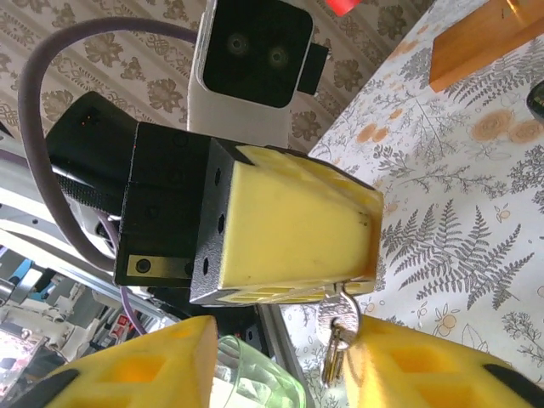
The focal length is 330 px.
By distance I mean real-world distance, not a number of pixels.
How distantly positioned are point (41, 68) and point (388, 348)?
0.518 feet

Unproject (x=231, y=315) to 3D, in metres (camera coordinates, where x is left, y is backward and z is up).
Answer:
(0.059, -0.459, -0.155)

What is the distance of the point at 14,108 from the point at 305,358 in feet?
2.263

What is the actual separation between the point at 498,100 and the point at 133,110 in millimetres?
617

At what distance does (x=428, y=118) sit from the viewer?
0.429m

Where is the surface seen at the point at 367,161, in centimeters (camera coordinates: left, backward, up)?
(-13.6, -48.5, 6.1)

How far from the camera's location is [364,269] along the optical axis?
7.4 cm

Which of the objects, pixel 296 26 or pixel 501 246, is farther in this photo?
pixel 501 246

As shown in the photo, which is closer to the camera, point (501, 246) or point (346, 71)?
point (501, 246)

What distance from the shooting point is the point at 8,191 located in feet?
0.872

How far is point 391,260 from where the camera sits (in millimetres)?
340

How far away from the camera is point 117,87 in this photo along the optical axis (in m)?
0.649

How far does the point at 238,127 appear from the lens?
15.1 cm

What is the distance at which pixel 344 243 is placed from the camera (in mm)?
75

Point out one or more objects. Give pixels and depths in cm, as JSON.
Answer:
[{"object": "key", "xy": [337, 336], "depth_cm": 8.6}]

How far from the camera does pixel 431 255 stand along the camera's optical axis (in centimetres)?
30.5

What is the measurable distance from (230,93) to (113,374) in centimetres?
11.3
